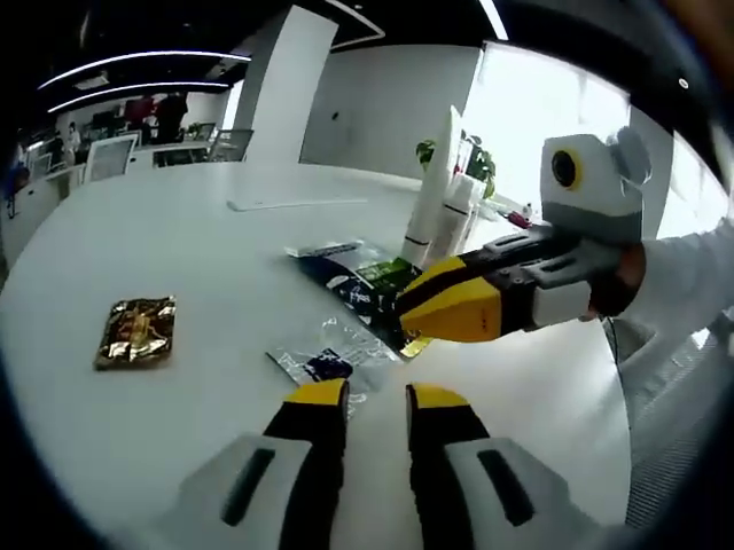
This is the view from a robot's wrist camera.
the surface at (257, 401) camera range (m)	0.101
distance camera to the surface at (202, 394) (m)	0.091
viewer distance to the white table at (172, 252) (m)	0.182
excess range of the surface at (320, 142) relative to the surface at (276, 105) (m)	1.085
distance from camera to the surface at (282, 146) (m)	2.424
